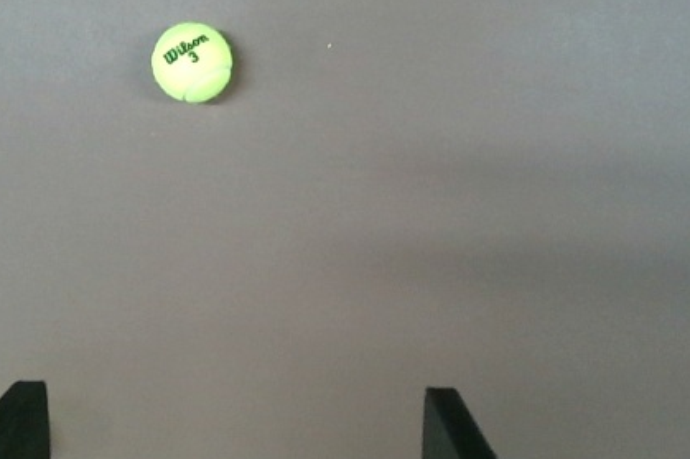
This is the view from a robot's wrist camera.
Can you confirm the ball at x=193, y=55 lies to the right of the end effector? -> no
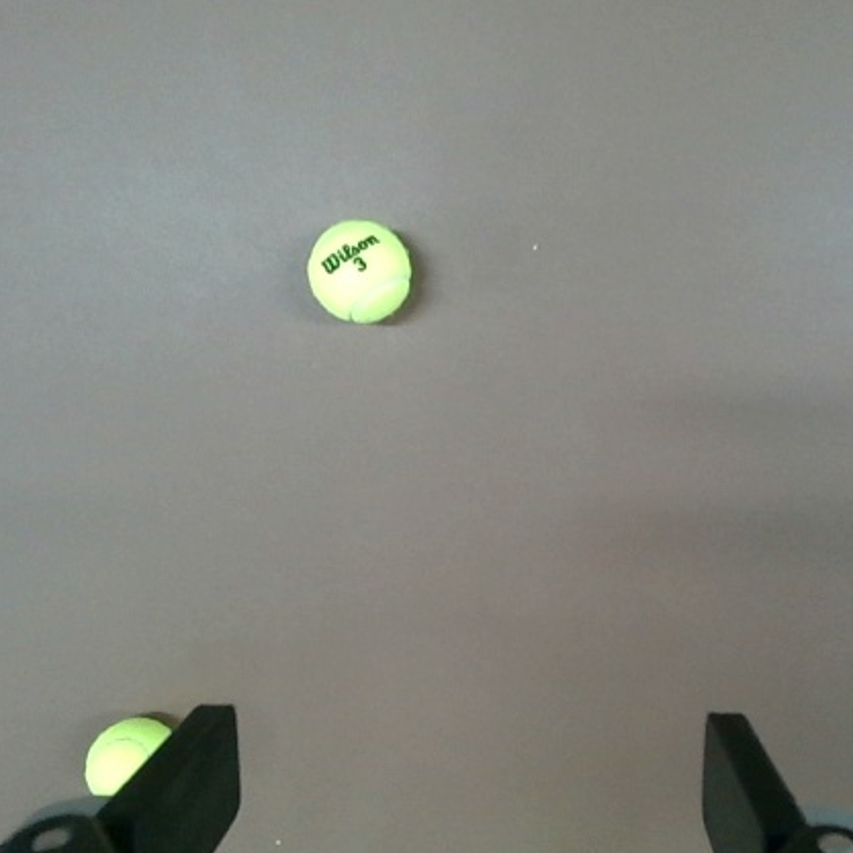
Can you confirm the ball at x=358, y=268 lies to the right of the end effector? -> no
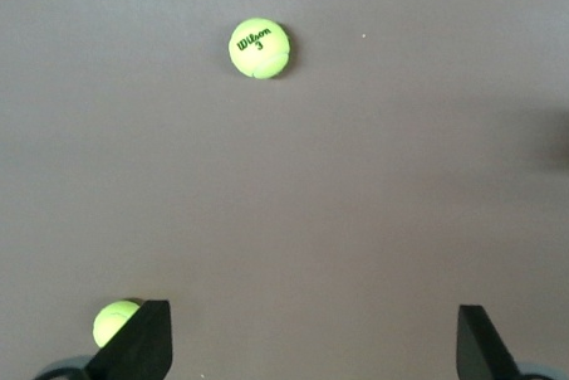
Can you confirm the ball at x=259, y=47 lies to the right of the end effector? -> no
